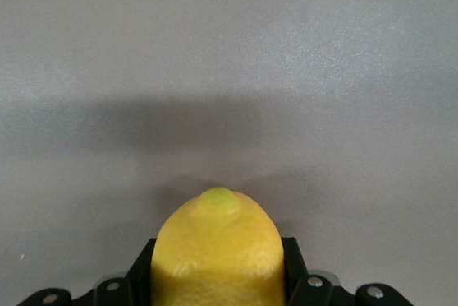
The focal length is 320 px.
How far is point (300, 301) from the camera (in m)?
0.101
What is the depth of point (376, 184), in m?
0.182
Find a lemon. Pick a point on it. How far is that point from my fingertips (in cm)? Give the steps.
Where the fingertips would meet: pixel (222, 252), depth ≈ 16.4 cm
Lemon: pixel (218, 266), depth ≈ 11.7 cm
Ahead = object depth − fingertip depth = 11.7 − 16.4 = -4.7 cm
Right of the fingertips ≈ 0.2 cm
Down from the fingertips ≈ -1.1 cm
Total distance = √(ahead² + right² + down²) = √((-4.7)² + 0.2² + (-1.1)²) = 4.8 cm
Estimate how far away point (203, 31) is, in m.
0.170
